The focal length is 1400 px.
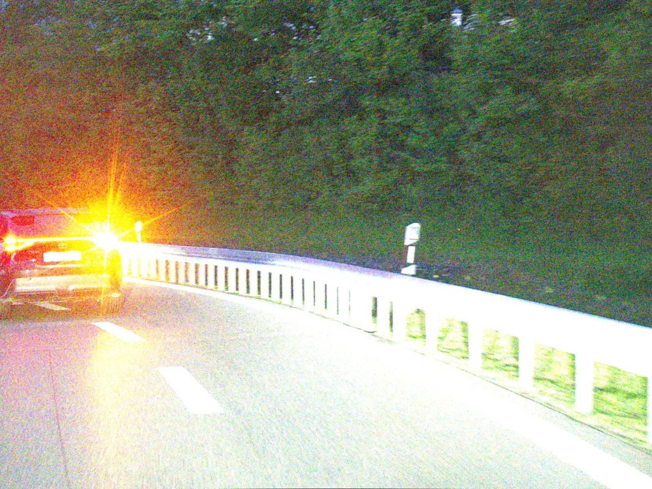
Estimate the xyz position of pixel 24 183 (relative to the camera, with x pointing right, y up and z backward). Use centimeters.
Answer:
(-977, 195, -4530)

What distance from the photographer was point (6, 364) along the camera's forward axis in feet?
48.1

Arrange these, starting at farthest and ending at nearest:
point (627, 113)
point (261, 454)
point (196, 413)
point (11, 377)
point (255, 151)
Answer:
point (255, 151), point (627, 113), point (11, 377), point (196, 413), point (261, 454)

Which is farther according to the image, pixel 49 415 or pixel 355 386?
pixel 355 386

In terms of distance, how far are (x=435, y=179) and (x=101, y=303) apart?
29.1 feet

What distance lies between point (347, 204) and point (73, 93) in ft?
53.2

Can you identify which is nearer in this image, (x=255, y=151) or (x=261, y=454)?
(x=261, y=454)

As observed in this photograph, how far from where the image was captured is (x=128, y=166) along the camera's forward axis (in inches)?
1605

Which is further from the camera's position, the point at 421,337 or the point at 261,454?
the point at 421,337

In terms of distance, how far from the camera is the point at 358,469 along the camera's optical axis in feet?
27.4

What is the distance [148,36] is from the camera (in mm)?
38508

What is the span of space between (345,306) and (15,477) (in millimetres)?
10586

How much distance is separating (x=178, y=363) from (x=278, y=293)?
832 centimetres

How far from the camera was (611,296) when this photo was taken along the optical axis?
14802 millimetres

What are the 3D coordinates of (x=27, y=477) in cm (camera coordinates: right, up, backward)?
(-178, -138, -835)

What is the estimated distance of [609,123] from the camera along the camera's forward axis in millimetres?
19612

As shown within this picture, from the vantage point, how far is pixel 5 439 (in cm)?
970

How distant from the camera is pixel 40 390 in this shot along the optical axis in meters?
12.3

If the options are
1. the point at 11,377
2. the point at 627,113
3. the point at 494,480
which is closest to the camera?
the point at 494,480

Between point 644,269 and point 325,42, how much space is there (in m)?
19.7

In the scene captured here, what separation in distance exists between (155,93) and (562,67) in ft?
66.3

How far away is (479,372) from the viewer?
1286cm

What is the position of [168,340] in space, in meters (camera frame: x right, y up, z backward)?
(-1.87, -1.13, -16.61)
